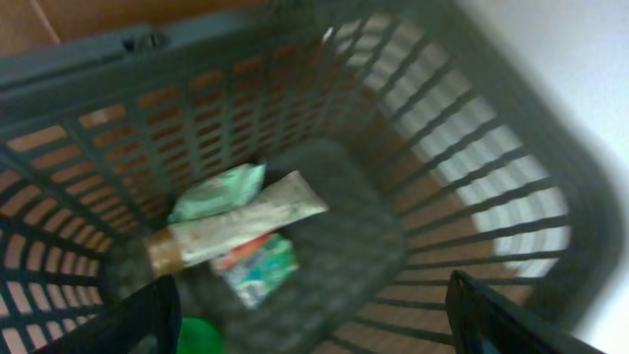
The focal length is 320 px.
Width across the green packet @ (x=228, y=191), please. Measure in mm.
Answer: 43 millimetres, roughly.
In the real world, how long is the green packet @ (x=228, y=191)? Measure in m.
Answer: It measures roughly 0.107 metres.
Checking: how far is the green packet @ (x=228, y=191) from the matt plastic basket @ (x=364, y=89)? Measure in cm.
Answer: It's about 20.3 centimetres.
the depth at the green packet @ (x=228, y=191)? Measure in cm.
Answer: About 36.5 centimetres from the camera.
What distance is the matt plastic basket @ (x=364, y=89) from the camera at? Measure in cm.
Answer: The depth is 39.2 centimetres.
